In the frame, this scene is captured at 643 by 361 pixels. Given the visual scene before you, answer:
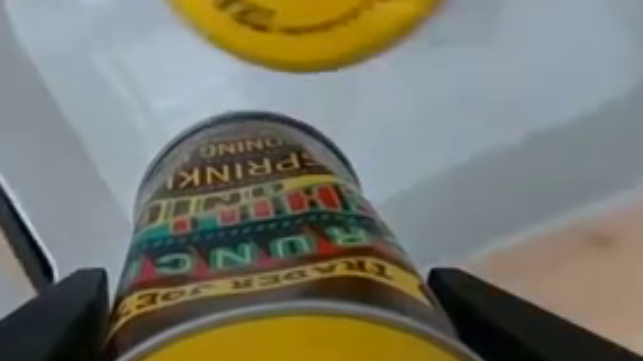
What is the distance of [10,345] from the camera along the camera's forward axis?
7.5 cm

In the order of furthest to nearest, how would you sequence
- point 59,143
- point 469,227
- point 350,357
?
point 469,227
point 59,143
point 350,357

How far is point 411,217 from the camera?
24.5cm

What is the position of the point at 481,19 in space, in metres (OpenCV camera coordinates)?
(0.044, -0.046, 0.224)

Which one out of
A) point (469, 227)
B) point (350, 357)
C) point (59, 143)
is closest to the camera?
point (350, 357)

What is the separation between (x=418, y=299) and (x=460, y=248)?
0.168m

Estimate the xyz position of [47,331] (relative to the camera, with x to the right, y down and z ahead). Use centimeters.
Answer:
(-3.0, 1.7, 7.9)

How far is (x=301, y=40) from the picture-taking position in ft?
0.368

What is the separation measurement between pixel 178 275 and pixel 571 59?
0.569 feet

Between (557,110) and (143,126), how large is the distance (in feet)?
0.404

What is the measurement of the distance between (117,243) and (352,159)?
0.077 m

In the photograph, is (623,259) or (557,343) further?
(623,259)

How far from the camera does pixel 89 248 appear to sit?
209 millimetres

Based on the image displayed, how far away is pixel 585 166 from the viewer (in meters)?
0.238

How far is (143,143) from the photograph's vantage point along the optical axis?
23.3cm

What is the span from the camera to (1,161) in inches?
7.39

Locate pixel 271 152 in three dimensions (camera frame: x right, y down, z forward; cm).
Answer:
(-0.8, -0.4, 11.9)

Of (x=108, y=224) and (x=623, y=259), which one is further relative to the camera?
(x=623, y=259)

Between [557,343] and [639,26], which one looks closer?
[557,343]

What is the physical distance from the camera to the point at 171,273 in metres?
0.085

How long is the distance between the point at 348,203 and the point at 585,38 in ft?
0.479

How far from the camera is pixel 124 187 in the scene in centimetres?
23.7
